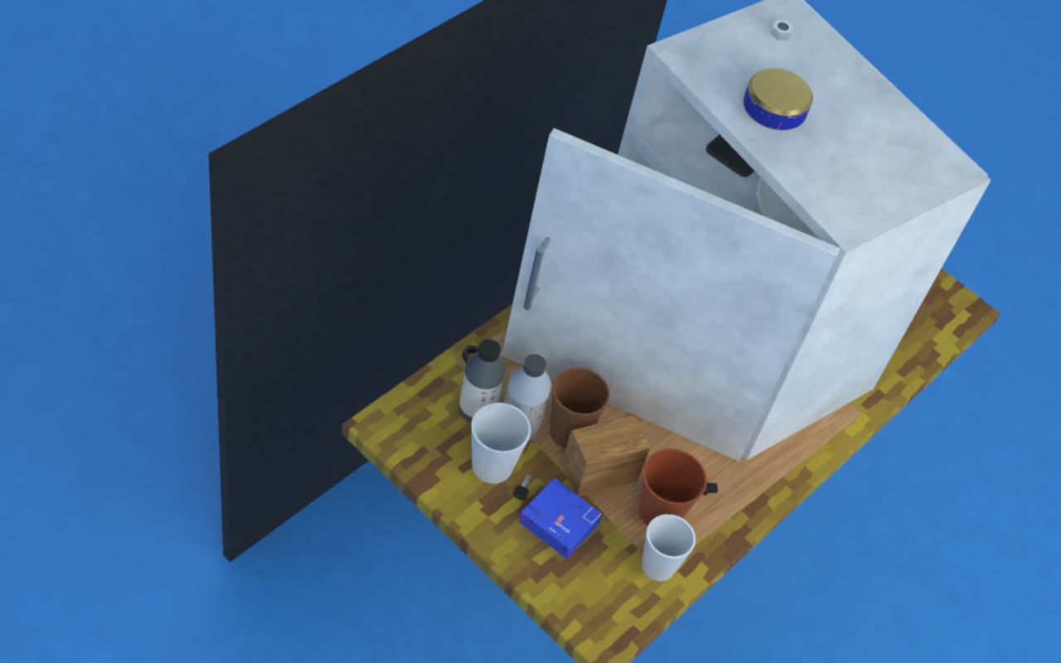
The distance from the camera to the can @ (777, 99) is 193 cm.
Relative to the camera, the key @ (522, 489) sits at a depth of 213 cm.
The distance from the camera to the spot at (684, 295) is 200 cm.
